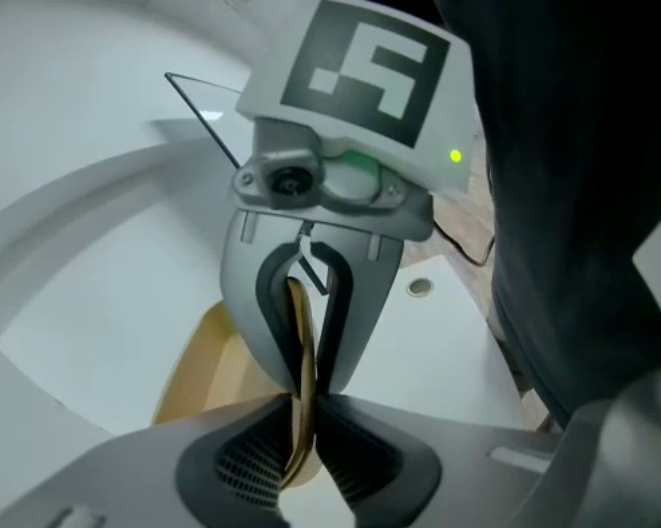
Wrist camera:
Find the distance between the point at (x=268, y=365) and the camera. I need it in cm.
11.0 centimetres
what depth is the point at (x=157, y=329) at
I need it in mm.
463 millimetres
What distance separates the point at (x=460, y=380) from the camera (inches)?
10.8 inches
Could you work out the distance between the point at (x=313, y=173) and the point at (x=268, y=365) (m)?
0.111 metres
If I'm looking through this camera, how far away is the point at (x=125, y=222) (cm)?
47.5 centimetres
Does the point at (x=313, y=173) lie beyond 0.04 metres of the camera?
yes
